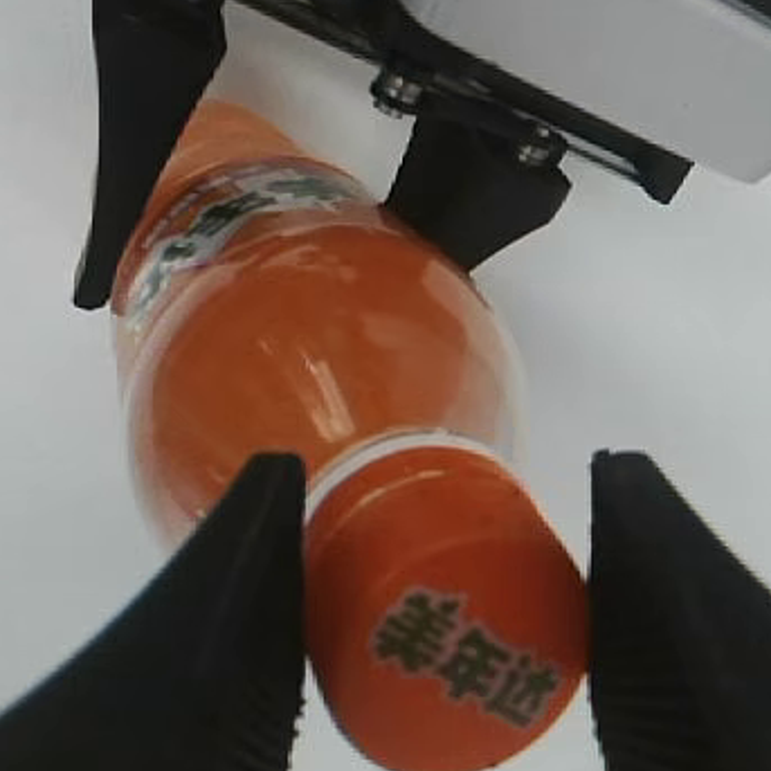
(1) how far the cap at [448, 639] from gripper fingers
Measure in millimeters.
Solution: 18
